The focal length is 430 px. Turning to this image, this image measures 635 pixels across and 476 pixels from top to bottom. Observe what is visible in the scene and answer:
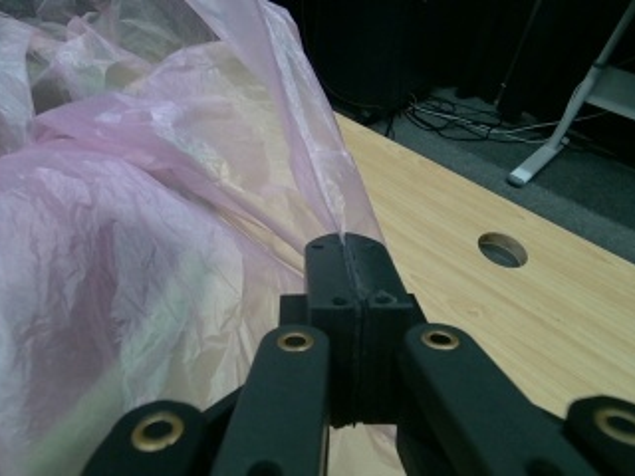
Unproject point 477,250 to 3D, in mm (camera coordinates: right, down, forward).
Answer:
(158, 13, 431)

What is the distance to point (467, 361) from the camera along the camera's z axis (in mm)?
64

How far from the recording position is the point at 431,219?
0.46m

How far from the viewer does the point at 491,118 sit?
6.753ft

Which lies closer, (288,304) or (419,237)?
(288,304)

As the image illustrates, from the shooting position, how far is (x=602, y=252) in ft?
1.48

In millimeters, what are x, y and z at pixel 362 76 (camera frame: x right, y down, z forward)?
(175, -637, 1700)

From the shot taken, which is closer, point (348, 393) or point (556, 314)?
point (348, 393)

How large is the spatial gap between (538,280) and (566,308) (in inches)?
1.34

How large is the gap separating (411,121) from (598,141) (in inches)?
32.82

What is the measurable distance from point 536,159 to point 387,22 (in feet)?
2.69

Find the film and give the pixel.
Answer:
(133,229)

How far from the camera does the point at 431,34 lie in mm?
1773

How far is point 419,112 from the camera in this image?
202.4 centimetres

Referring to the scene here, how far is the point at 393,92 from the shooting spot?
1.77 m

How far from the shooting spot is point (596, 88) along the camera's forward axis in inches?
66.42

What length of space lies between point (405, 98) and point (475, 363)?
199.5 cm

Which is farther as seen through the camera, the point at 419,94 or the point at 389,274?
the point at 419,94
